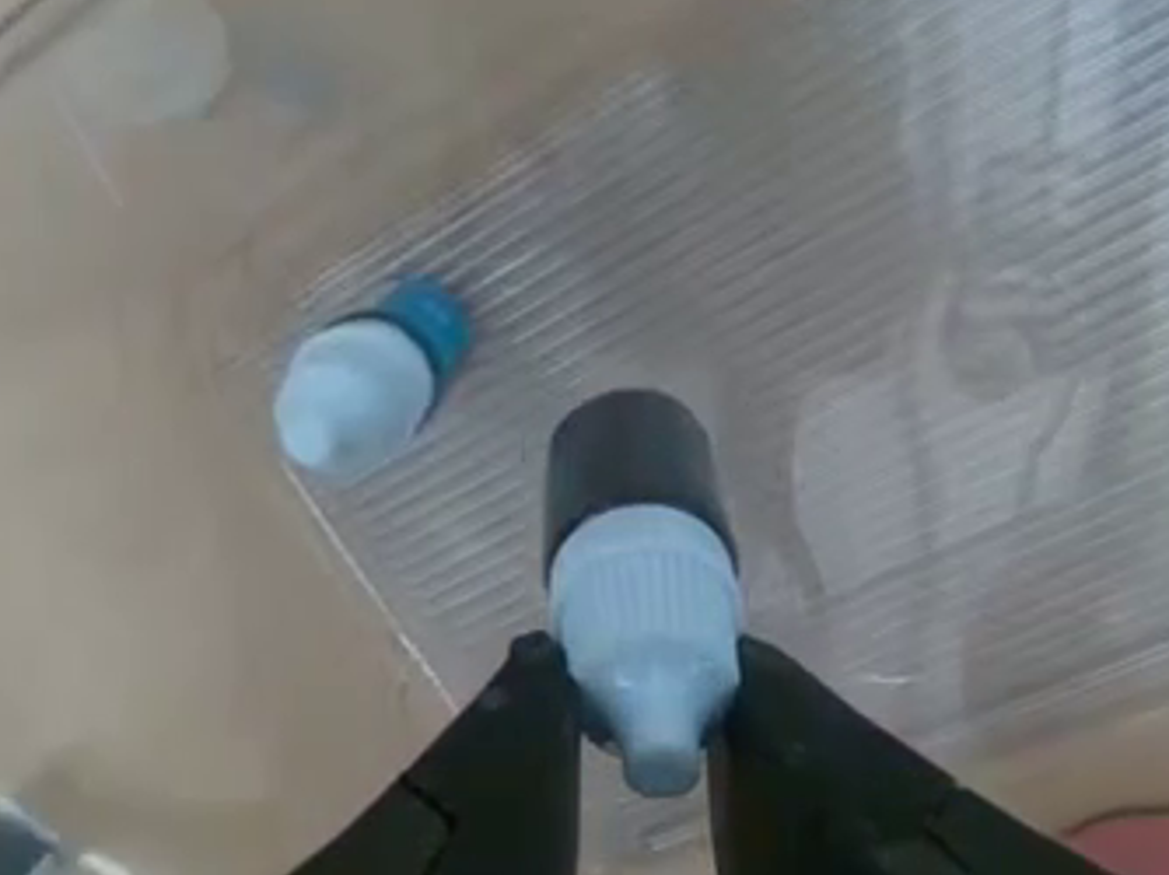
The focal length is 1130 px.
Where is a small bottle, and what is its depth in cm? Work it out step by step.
Location: (372, 369)
Edge pixels: (322, 329), (419, 426)
Span in pixels = √((419 - 322)² + (426 - 329)²) = 137 px
Physical span ≈ 1.9 cm
Depth = focal length × physical span / span in pixels = 1130 × 1.9 / 137 = 15.7 cm
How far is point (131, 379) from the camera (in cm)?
18.9
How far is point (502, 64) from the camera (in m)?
0.161
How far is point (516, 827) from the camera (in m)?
0.070
